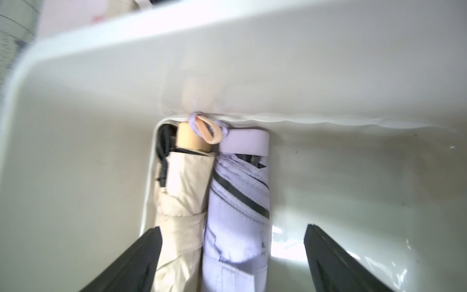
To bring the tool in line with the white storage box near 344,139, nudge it right.
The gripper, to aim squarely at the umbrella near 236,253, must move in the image down.
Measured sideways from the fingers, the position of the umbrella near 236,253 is 0.3 cm right.
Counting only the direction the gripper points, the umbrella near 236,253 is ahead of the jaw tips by 2.5 cm.
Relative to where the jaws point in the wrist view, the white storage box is 1.8 cm up.
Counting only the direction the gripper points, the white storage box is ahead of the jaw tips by 8.6 cm.
